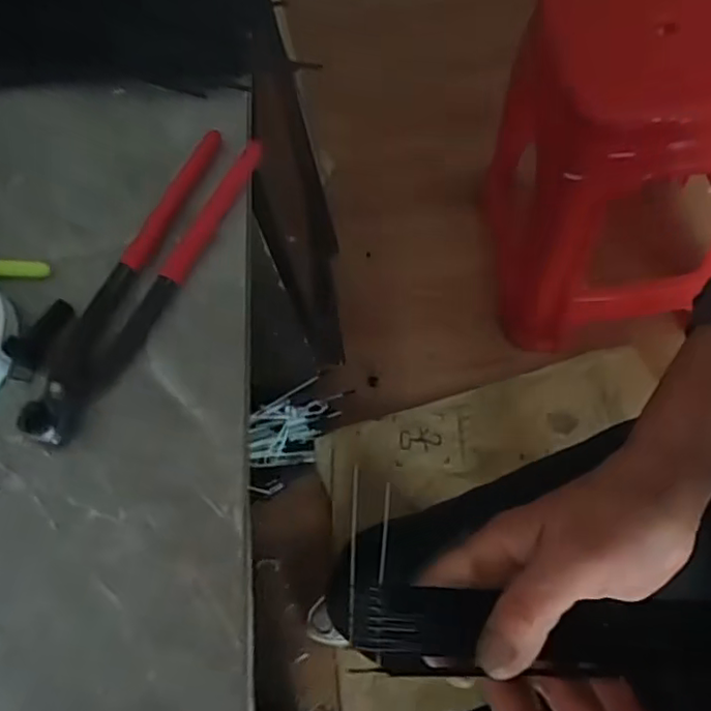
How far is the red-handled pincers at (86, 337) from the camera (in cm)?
34.4
